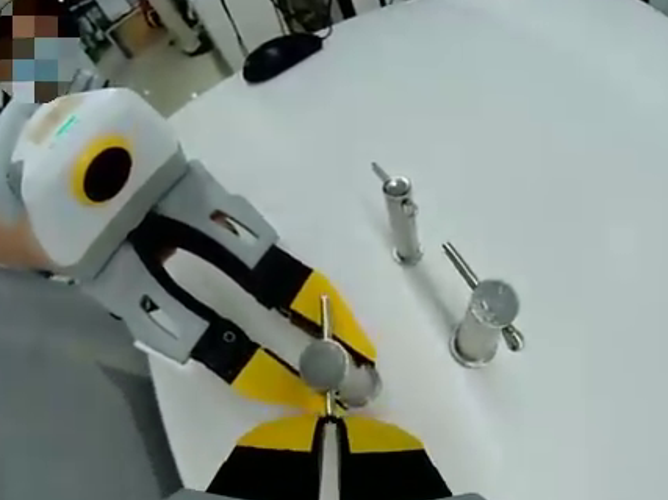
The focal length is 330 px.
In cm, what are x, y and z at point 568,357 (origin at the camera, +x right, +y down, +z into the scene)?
(13.1, 5.6, 14.2)

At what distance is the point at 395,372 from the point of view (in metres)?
0.168

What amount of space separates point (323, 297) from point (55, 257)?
11.5 centimetres

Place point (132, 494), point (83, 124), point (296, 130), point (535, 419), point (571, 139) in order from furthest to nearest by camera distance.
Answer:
point (296, 130) → point (571, 139) → point (132, 494) → point (535, 419) → point (83, 124)

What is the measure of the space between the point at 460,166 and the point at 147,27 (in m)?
5.294

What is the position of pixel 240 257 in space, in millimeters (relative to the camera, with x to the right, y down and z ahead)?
(-41, 3, 141)

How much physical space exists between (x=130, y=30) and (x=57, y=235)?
5.442 metres

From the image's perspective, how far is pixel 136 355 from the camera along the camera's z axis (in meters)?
0.227

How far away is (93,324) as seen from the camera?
208 millimetres

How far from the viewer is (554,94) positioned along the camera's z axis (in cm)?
23.8

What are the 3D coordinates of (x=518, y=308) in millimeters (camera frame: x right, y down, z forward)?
(68, 20, 106)

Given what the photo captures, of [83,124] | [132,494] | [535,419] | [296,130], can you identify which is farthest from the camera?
[296,130]

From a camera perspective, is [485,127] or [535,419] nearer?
[535,419]

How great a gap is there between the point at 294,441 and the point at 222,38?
2.136 metres

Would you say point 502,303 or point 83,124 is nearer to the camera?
point 83,124

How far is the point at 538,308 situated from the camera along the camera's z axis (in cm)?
16.1

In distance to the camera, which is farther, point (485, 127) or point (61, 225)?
point (485, 127)

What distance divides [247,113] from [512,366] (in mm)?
340

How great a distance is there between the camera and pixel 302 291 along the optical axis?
14.1 centimetres

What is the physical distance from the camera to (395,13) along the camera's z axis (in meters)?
0.393

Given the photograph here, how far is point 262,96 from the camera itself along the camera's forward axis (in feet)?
1.143

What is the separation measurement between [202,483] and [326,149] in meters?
0.267

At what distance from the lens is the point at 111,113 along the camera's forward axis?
88 millimetres
